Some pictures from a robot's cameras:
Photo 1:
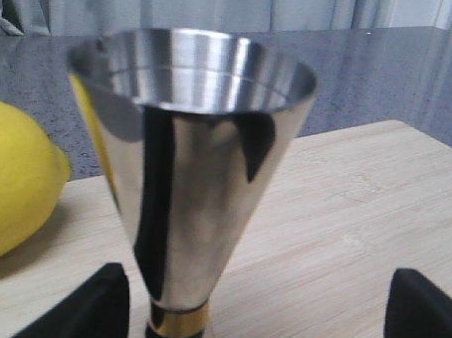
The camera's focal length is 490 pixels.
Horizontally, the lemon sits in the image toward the left.
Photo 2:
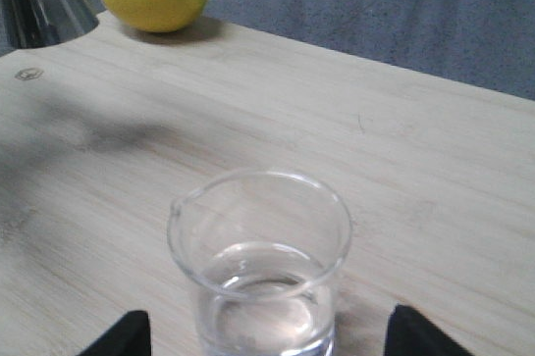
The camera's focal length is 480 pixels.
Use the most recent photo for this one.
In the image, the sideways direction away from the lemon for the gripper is right.
